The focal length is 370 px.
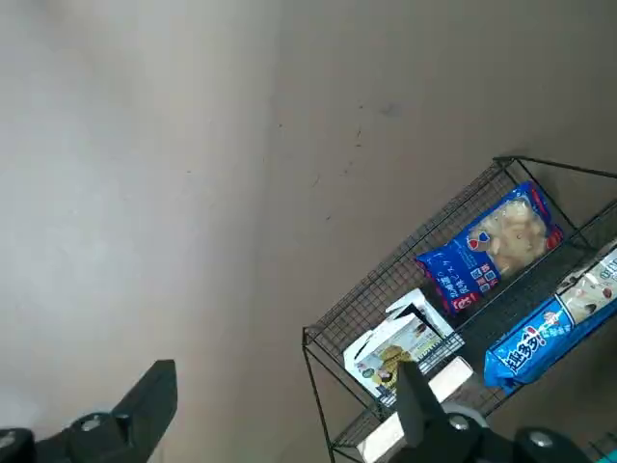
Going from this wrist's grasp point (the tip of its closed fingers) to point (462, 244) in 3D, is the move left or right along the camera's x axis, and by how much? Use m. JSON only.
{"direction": "right", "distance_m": 0.221}

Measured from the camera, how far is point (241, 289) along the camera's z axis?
0.588 meters

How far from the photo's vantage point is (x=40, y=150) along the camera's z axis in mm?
561

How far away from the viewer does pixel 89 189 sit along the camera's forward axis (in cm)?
56.8

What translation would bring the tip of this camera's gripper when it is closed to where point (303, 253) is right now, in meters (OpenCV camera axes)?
(-0.002, -0.024, 0.422)

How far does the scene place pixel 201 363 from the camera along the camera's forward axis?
60.7 centimetres

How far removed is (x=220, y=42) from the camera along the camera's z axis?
0.534 metres

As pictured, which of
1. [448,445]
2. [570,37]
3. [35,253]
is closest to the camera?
[448,445]

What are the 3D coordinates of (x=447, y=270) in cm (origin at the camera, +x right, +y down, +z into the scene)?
(19.5, 5.3, 52.7)

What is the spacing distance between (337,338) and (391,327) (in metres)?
0.098

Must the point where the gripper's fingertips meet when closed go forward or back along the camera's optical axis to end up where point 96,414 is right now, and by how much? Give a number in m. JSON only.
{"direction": "back", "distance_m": 0.058}

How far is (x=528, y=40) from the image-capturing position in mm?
526

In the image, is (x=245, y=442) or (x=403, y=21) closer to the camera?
(x=403, y=21)

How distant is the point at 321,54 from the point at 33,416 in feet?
2.457

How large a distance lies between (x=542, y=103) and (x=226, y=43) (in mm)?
467

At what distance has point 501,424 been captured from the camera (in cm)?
61.8

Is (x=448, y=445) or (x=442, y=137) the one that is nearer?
(x=448, y=445)

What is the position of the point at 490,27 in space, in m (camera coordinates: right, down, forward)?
(0.256, -0.292, 0.524)

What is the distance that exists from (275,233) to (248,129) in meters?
0.160

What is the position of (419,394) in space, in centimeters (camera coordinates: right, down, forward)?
(3.3, 4.8, 11.1)

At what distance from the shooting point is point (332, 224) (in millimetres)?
571

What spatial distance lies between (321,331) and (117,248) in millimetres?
346

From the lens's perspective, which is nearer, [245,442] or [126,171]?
[126,171]

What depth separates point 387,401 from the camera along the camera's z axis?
0.563 m

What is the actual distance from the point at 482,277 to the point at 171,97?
51.9 centimetres

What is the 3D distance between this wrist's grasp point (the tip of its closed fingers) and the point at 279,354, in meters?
0.470

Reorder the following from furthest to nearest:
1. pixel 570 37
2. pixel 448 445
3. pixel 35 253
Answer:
1. pixel 35 253
2. pixel 570 37
3. pixel 448 445
